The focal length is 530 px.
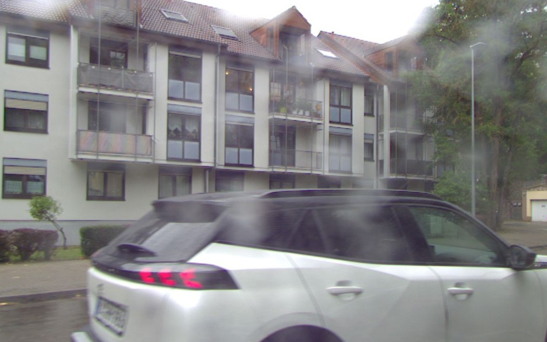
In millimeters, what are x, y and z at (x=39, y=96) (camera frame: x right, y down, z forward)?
(-9957, -3071, 22155)

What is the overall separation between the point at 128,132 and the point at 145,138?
2.57 ft

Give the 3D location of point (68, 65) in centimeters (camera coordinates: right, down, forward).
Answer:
(-853, -421, 2187)

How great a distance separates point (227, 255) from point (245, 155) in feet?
82.5

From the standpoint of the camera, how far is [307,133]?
30557 mm

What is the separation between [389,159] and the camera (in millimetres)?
32953

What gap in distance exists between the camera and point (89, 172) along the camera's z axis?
77.7ft

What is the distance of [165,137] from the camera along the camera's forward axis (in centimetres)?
2424

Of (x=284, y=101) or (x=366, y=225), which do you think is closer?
(x=366, y=225)

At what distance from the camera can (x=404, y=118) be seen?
35.5 meters

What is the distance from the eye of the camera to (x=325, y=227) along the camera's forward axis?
2.95 m

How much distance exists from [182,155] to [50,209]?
20.6 feet

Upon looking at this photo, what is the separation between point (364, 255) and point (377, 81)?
32123mm

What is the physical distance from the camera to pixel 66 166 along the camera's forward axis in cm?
2260

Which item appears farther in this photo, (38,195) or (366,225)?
(38,195)

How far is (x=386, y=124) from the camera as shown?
33114 mm

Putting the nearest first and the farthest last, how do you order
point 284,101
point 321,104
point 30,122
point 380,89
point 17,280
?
point 17,280 < point 30,122 < point 284,101 < point 321,104 < point 380,89

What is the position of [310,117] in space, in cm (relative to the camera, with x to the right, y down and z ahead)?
(202, -278, 2938)

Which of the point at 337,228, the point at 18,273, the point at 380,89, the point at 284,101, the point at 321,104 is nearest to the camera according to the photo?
the point at 337,228

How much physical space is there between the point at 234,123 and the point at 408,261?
2470cm

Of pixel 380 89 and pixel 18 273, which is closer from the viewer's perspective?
pixel 18 273

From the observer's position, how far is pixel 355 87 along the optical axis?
3197cm

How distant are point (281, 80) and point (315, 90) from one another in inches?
119
